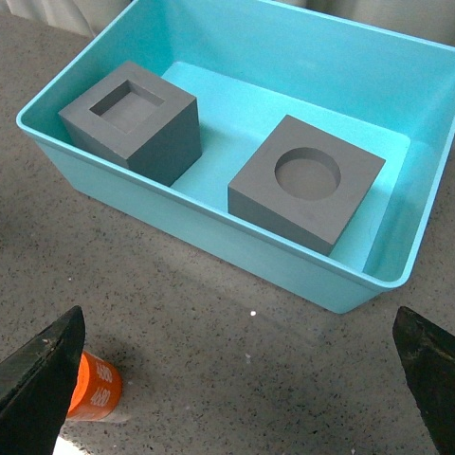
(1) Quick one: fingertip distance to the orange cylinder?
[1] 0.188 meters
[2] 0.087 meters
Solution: 1
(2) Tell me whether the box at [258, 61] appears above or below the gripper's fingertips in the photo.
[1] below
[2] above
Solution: 2
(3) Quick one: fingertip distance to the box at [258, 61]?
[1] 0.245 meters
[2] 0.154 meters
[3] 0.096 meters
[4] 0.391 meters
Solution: 4
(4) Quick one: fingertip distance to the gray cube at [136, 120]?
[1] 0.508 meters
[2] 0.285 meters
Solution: 2
